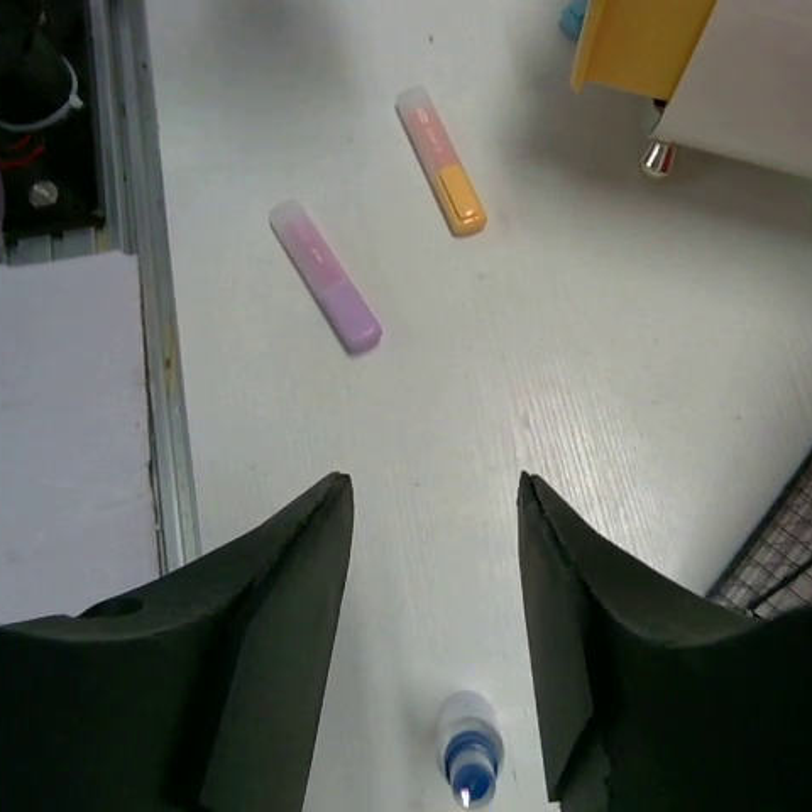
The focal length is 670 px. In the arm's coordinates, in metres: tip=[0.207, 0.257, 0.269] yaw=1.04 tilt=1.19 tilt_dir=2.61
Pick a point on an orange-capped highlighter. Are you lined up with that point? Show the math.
Orange-capped highlighter: pixel (425, 131)
Spot straight below the gripper: (444, 573)
Gap right in the image ≈ -0.019 m
Gap up in the image ≈ 0.297 m
Image right, in the arm's axes = (cos(yaw), sin(yaw)) = (cos(1.04), sin(1.04)) = (0.506, 0.862)
Image up, in the arm's axes = (-sin(yaw), cos(yaw)) = (-0.862, 0.506)
Move = gap right · image right + gap up · image up = -0.019 · (0.506, 0.862) + 0.297 · (-0.862, 0.506) = (-0.266, 0.134) m
Target = tip + move = (0.207, 0.257) + (-0.266, 0.134) = (-0.059, 0.391) m
Length of the move = √((-0.266)² + 0.134²) = 0.298 m
Lined up (within 0.02 m)? 0.298 ≥ 0.02, so no
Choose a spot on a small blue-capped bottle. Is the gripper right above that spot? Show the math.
Small blue-capped bottle: pixel (471, 743)
Spot straight below the gripper: (444, 573)
Gap right in the image ≈ 0.013 m
Gap up in the image ≈ -0.076 m
Image right, in the arm's axes = (cos(yaw), sin(yaw)) = (cos(1.04), sin(1.04)) = (0.506, 0.862)
Image up, in the arm's axes = (-sin(yaw), cos(yaw)) = (-0.862, 0.506)
Move = gap right · image right + gap up · image up = 0.013 · (0.506, 0.862) + (-0.076) · (-0.862, 0.506) = (0.072, -0.027) m
Target = tip + move = (0.207, 0.257) + (0.072, -0.027) = (0.279, 0.230) m
Length of the move = √(0.072² + (-0.027)²) = 0.077 m
Lined up (within 0.02 m)? 0.077 ≥ 0.02, so no
